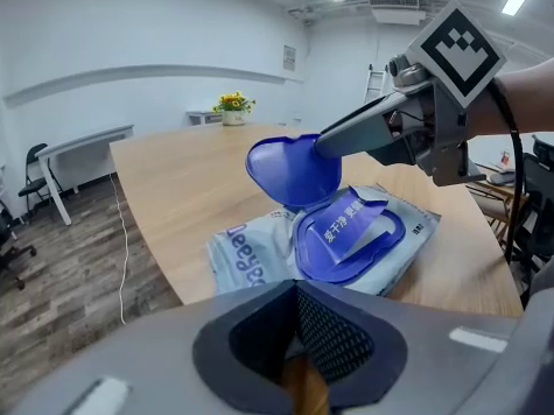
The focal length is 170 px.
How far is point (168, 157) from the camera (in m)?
0.365
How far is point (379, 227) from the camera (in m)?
0.136
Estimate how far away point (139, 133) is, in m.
1.946
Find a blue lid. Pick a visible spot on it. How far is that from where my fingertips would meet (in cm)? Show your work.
Where the fingertips would meet: at (306, 274), depth ≈ 11.0 cm
Blue lid: at (286, 167), depth ≈ 17.0 cm
Forward = object depth - fingertip depth = 17.0 - 11.0 = 6.0 cm
Right of the fingertips ≈ -1.6 cm
Down from the fingertips ≈ -8.0 cm
Total distance = sqrt(forward^2 + right^2 + down^2) = sqrt(6.0^2 + (-1.6)^2 + (-8.0)^2) = 10.1 cm
